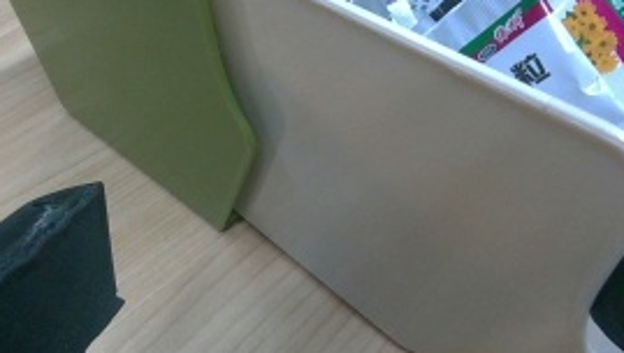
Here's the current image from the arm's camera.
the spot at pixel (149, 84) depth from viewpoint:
6.3 inches
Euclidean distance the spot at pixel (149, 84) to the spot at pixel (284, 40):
2.9 inches
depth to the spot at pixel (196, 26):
4.7 inches
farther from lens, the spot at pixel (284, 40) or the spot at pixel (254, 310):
the spot at pixel (254, 310)
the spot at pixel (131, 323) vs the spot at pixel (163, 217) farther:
the spot at pixel (163, 217)
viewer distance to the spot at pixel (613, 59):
6.2 inches
